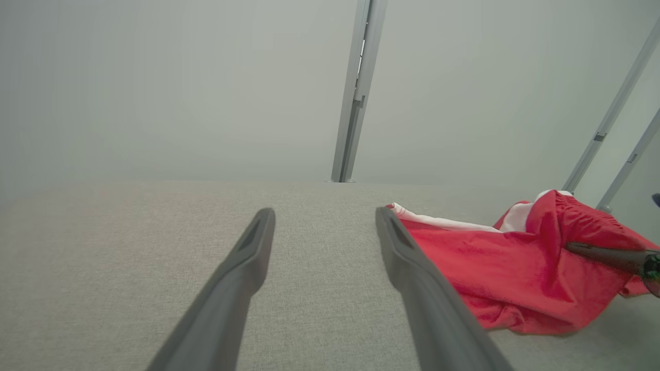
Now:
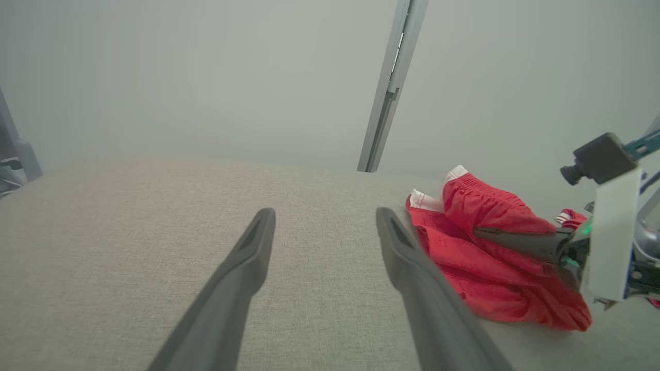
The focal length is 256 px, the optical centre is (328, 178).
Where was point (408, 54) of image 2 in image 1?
[371, 61]
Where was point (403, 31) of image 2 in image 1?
[364, 38]
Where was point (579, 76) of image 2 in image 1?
[537, 73]
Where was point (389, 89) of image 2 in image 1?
[355, 98]
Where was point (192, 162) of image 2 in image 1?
[148, 187]
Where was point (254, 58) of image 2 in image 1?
[214, 73]
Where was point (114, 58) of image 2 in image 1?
[62, 80]
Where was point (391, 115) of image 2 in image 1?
[360, 123]
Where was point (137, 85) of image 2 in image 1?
[90, 107]
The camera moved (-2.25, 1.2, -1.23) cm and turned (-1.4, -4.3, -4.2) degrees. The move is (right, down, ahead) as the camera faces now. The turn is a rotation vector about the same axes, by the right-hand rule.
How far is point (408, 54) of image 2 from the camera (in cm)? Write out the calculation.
Match in image 1: (371, 61)
Lens distortion: small
Without the rotation = (371, 61) rotated by (1.4, 4.3, 4.2) degrees = (401, 56)
Parallax in x = 401 - 408 = -7 px, too small to triangulate
Depth ~ 60.4 cm
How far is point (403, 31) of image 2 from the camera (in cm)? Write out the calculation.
Match in image 1: (364, 38)
Lens distortion: small
Without the rotation = (364, 38) rotated by (1.4, 4.3, 4.2) degrees = (395, 31)
Parallax in x = 395 - 403 = -8 px, too small to triangulate
Depth ~ 58.7 cm
